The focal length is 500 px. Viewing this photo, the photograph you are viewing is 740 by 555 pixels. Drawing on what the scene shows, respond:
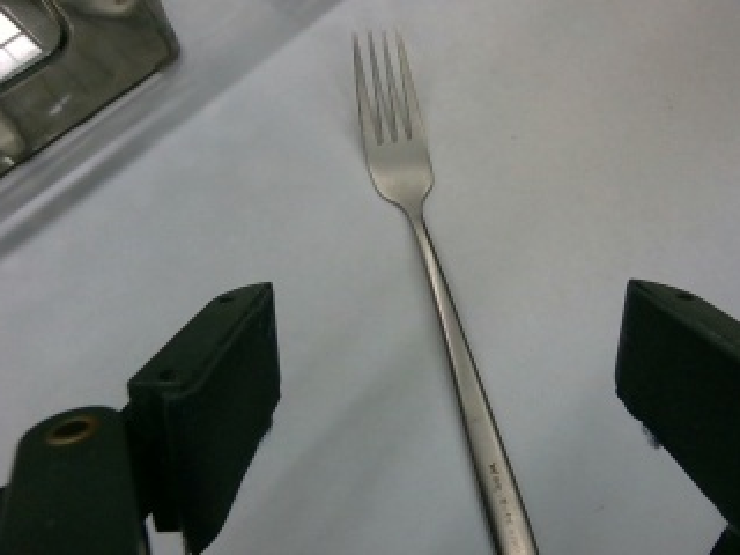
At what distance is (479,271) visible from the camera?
180 millimetres

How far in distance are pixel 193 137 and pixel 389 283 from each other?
3.68 inches

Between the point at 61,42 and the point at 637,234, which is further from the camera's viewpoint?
the point at 637,234

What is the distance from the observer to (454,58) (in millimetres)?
207

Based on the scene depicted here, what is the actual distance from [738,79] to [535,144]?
102 millimetres

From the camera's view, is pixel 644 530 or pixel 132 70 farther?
pixel 132 70

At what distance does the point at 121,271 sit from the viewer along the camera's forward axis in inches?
7.06

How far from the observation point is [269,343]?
92mm

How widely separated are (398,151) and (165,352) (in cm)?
13.8

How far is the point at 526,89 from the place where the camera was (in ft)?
0.666

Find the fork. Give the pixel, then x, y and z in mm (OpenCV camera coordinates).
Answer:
[428,257], at (21, -7, 178)

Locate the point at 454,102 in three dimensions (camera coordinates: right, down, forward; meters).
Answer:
(0.034, -0.071, 0.201)

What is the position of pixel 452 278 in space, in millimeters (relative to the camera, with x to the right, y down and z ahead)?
(30, 0, 179)

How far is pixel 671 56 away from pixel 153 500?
24.8 centimetres

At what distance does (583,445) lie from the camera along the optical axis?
16.3 centimetres

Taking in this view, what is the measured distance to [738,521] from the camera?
67 mm

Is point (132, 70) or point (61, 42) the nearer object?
point (61, 42)

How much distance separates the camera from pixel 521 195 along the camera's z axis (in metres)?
0.189
